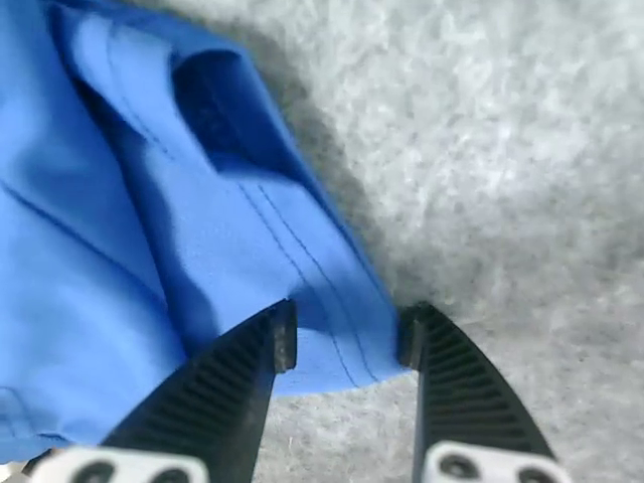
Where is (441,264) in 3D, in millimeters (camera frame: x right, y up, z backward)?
(26, -5, -107)

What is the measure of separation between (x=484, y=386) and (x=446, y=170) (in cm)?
4.5

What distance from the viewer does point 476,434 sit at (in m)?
0.08

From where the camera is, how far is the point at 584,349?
11.3 centimetres

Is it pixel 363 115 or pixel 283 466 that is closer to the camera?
pixel 363 115

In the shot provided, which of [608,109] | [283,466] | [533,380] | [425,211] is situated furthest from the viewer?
[283,466]

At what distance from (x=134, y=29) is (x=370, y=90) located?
4.4 centimetres

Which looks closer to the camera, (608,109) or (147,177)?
(608,109)

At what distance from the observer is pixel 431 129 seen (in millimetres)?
88

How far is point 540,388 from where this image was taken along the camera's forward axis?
12.5cm

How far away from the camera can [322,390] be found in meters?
0.14

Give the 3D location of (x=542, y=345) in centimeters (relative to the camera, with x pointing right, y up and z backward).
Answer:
(5.3, -2.6, -11.5)

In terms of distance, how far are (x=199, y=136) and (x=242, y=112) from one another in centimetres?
1.1

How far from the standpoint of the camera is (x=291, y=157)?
0.10m

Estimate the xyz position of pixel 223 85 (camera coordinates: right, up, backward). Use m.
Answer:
(-0.022, 0.031, -0.091)

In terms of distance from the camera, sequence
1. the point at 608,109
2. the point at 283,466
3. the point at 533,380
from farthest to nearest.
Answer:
the point at 283,466 → the point at 533,380 → the point at 608,109

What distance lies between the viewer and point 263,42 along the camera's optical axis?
0.09m

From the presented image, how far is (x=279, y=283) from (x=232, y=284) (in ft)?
0.04

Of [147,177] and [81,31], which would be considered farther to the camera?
[147,177]

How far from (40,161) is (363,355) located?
0.09m

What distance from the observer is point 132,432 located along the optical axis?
0.08m

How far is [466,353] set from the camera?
10.2 centimetres
